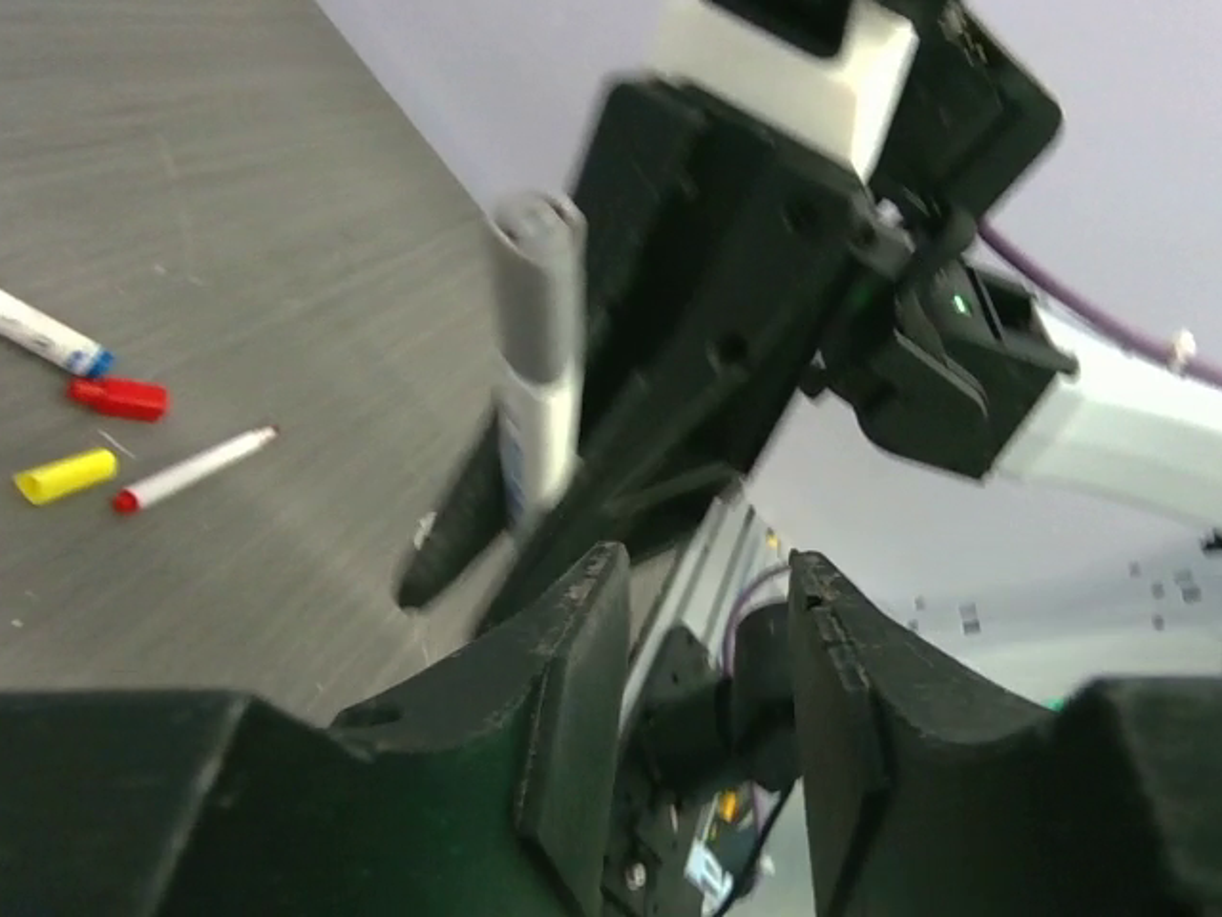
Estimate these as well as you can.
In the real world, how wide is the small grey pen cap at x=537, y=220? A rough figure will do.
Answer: 13 millimeters
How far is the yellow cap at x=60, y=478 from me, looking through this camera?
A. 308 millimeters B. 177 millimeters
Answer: A. 308 millimeters
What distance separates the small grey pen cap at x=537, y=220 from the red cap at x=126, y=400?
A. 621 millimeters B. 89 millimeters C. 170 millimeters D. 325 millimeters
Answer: D. 325 millimeters
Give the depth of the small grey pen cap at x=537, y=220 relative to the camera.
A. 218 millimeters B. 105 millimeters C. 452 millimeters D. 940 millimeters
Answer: B. 105 millimeters
